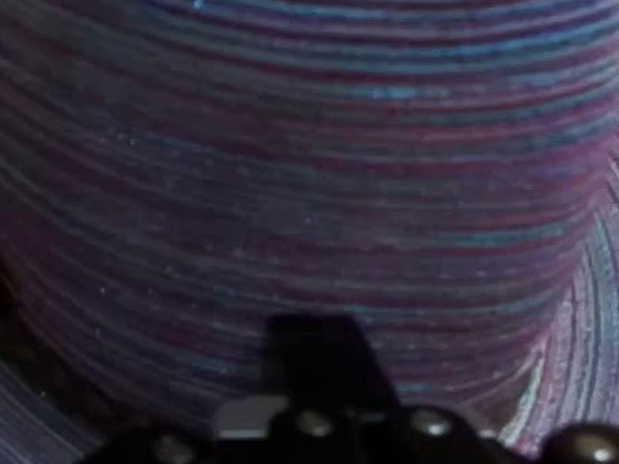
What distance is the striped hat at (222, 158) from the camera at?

16.1 centimetres

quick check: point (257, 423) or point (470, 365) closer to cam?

point (257, 423)

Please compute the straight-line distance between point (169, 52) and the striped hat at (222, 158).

1.9 centimetres

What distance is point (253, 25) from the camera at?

15.6 centimetres

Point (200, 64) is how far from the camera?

15.8 centimetres

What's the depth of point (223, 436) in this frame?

13.2 centimetres

